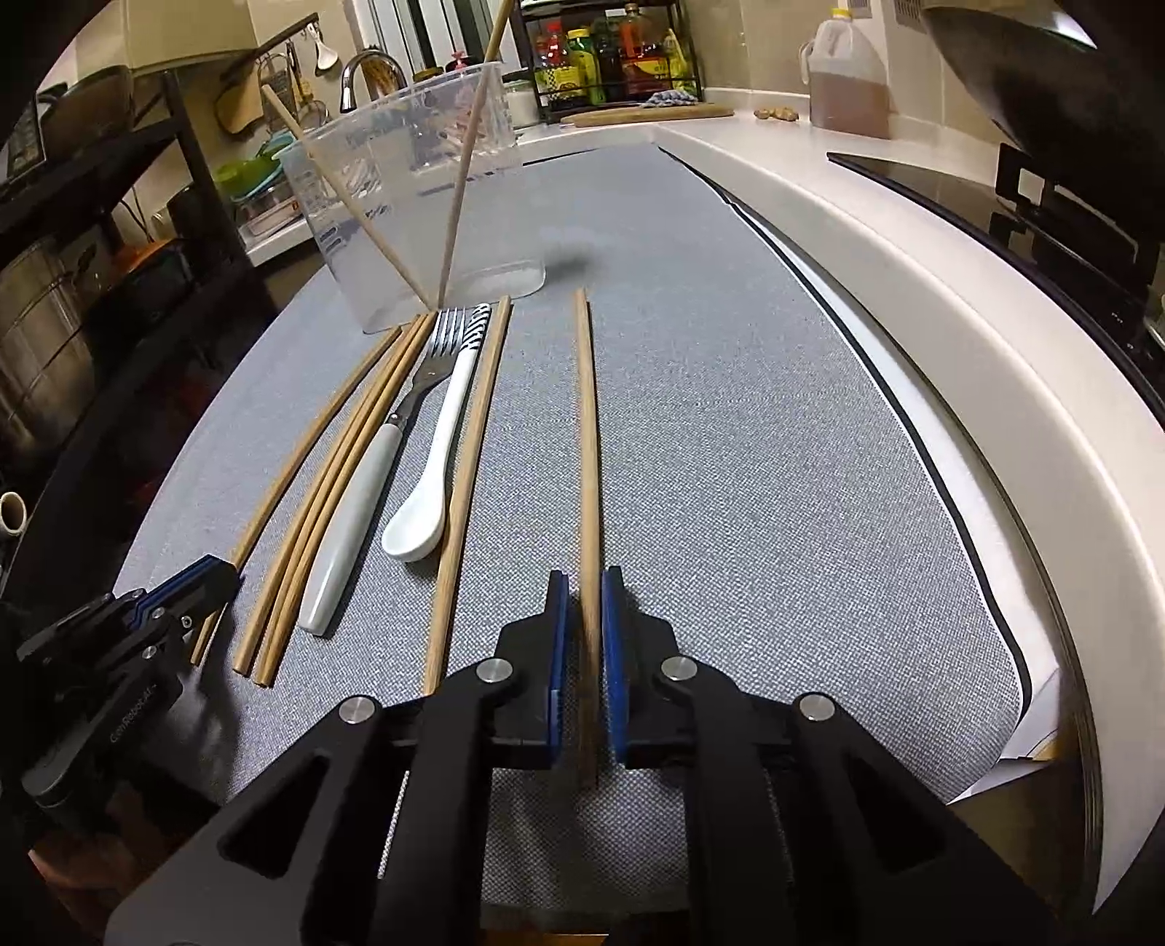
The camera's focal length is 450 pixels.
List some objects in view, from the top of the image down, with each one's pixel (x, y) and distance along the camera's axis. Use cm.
wooden cutting board: [632, 114]; 58.1 cm
clear plastic container: [397, 155]; 19.4 cm
fork with white handle: [415, 530]; 14.2 cm
fork with white handle: [342, 540]; 15.1 cm

